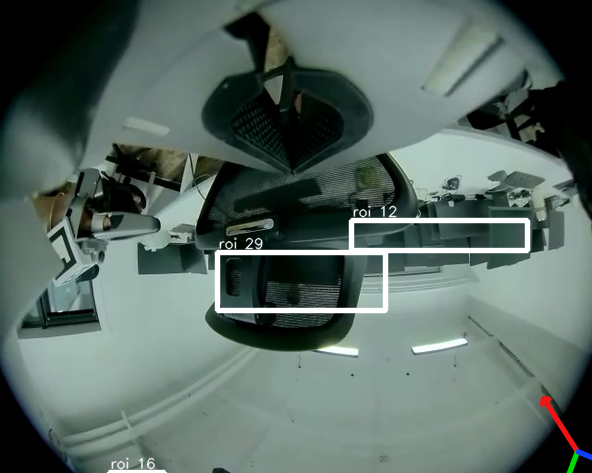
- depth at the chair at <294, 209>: 23.9 cm
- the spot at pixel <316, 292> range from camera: 20.7 cm
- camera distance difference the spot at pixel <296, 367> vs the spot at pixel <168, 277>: 67.9 cm
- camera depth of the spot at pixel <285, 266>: 23.0 cm
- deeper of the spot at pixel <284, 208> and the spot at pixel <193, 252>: the spot at pixel <193, 252>
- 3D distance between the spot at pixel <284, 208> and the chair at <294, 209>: 2.1 cm
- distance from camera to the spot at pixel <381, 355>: 196.6 cm
